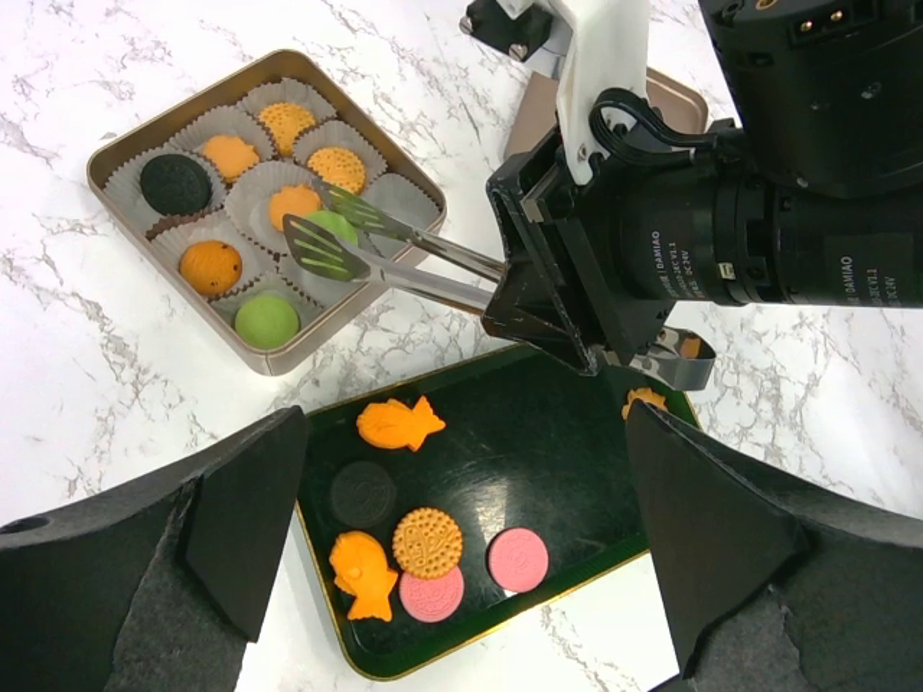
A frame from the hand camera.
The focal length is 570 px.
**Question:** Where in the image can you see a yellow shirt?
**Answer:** The camera can't see the yellow shirt from here.

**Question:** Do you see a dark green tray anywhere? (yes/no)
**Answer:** Yes

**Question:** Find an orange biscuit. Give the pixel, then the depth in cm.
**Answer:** [429, 539], 38.9 centimetres

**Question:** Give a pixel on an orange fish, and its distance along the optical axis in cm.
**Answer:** [400, 426], 40.4 centimetres

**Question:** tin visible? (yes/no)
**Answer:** Yes

